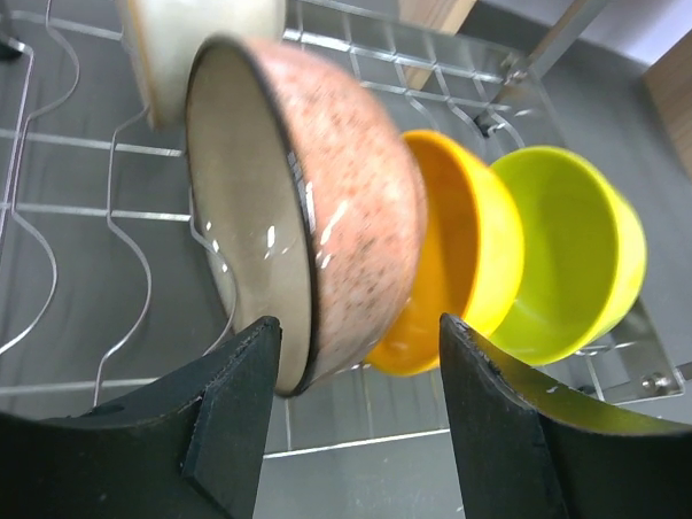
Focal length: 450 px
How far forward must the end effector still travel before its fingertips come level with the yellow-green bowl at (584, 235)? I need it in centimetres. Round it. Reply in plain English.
In the gripper's forward direction, the gap from the tips to the yellow-green bowl at (584, 235) measures 9 centimetres.

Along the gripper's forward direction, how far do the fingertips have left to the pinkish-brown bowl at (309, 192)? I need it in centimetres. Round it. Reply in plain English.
The forward offset of the pinkish-brown bowl at (309, 192) from the gripper's fingertips along the approach axis is 1 centimetre.

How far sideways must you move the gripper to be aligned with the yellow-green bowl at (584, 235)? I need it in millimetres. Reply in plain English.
Centering the tool tip on the yellow-green bowl at (584, 235) calls for a sideways translation of 123 millimetres right.

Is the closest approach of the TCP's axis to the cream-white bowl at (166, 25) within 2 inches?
No

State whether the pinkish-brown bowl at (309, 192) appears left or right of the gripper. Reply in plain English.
Relative to my fingers, the pinkish-brown bowl at (309, 192) is on my left.

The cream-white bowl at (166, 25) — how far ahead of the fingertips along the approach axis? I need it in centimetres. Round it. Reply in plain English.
Ignoring sideways offset, the cream-white bowl at (166, 25) is ahead of the fingertips along the gripper's pointing direction by 9 centimetres.

